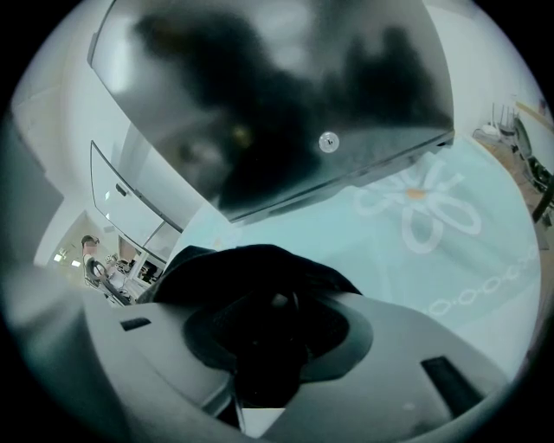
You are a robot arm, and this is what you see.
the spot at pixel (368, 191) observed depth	13.8 centimeters
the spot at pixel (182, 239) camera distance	49.7 centimeters
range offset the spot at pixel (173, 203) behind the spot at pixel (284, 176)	92.9 centimeters
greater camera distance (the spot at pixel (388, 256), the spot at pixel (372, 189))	the spot at pixel (372, 189)
